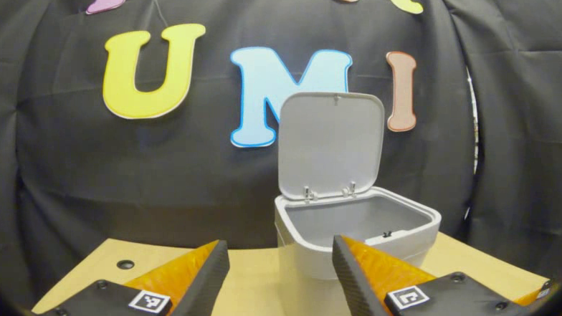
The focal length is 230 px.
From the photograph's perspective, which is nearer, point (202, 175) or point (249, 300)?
point (249, 300)

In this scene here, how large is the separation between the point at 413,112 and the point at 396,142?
147 millimetres

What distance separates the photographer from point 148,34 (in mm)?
542

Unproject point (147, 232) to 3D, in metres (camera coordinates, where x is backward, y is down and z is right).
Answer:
(-0.654, 0.300, -0.455)

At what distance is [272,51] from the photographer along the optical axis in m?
0.622

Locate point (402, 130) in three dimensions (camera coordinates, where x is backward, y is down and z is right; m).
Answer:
(-0.711, -0.101, 0.423)

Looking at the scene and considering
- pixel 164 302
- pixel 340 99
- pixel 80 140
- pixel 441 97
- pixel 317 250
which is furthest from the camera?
pixel 441 97

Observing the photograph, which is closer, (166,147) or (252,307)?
(252,307)

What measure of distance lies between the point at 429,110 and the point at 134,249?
119.2cm

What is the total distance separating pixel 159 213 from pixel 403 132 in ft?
2.855

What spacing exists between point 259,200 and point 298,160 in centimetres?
32.0

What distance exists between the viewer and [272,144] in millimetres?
662

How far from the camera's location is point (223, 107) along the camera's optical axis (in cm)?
62.4

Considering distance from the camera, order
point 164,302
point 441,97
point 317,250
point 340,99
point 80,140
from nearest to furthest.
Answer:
point 164,302 < point 317,250 < point 340,99 < point 80,140 < point 441,97

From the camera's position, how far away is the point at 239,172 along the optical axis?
66.1 cm

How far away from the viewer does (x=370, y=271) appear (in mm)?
99

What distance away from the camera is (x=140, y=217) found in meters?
0.640

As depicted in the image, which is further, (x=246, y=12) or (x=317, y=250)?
(x=246, y=12)

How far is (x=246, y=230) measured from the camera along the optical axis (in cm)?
69.8

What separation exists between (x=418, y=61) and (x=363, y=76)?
276 millimetres

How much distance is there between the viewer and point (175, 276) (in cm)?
9.3

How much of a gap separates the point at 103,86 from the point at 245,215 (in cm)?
66.9

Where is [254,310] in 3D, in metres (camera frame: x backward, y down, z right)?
(-0.402, 0.390, -0.057)
